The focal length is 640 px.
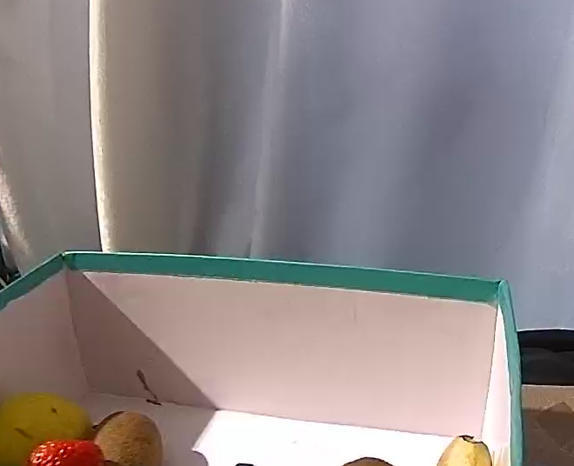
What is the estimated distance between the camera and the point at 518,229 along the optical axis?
0.524m

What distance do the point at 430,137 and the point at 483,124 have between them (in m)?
0.043

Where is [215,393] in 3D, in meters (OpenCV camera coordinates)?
(-0.049, 0.104, 0.419)

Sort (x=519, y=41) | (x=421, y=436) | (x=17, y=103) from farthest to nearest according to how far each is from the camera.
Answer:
(x=17, y=103) > (x=519, y=41) > (x=421, y=436)

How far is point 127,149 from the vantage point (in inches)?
19.83

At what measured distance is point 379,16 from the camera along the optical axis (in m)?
0.472

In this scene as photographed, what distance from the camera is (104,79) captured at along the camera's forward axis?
18.76 inches

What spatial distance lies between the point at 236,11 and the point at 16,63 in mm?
190

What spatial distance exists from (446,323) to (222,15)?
0.975 ft

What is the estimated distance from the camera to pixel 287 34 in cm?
47.7

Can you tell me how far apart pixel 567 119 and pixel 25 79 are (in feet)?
1.458

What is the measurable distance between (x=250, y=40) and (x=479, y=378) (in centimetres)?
30.9

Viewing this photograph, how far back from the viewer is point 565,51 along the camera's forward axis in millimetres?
462

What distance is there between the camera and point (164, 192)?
21.11 inches

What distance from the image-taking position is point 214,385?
1.370 feet

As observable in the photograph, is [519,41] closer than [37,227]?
Yes

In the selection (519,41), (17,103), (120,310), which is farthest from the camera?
(17,103)

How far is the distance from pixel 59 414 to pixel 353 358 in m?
0.176

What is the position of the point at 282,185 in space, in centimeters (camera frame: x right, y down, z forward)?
(-0.4, -3.9, 53.0)

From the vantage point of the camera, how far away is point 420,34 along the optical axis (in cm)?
47.5

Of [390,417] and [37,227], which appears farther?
[37,227]

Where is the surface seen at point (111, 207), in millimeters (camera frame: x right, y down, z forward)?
(-143, -23, 517)

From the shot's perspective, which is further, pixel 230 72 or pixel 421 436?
pixel 230 72
